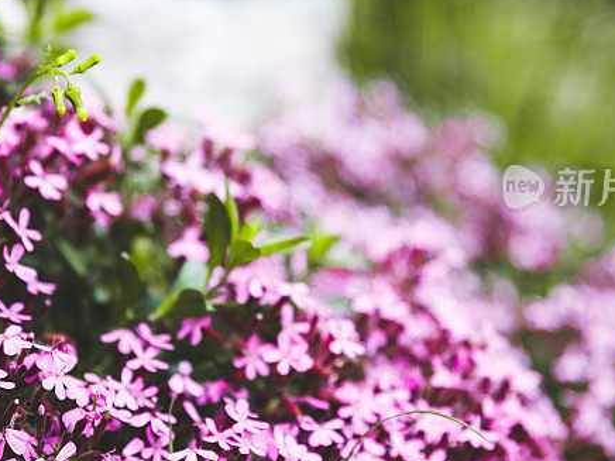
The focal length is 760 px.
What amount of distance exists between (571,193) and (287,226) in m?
1.34

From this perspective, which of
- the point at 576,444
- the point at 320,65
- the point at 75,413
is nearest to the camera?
the point at 75,413

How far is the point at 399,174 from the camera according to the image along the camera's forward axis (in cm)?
263

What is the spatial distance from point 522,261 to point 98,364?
1433mm

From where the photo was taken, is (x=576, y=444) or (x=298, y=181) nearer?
(x=576, y=444)

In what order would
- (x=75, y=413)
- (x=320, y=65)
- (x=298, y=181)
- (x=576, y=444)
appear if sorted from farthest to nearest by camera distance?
(x=320, y=65)
(x=298, y=181)
(x=576, y=444)
(x=75, y=413)

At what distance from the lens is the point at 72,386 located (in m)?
1.05

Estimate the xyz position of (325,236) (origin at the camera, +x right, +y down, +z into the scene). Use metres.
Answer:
(0.03, 0.01, 1.39)

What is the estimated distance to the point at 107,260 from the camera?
1.36 m

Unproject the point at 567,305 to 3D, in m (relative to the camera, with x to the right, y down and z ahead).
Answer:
(0.69, 0.20, 2.10)

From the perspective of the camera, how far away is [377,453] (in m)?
1.20

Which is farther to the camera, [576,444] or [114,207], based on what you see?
[576,444]

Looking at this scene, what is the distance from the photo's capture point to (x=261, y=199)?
140cm

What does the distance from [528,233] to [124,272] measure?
1512mm

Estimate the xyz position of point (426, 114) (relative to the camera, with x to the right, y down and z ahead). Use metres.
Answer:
(0.50, -0.49, 3.20)

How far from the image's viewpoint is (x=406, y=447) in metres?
1.21

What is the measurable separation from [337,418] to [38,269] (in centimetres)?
56

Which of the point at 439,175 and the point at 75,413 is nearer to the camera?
the point at 75,413

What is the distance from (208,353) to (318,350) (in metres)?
0.19

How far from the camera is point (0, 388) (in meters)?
1.07

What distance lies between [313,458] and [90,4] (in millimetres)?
1932

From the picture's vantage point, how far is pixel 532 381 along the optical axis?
1.37 metres

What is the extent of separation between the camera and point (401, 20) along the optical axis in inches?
136
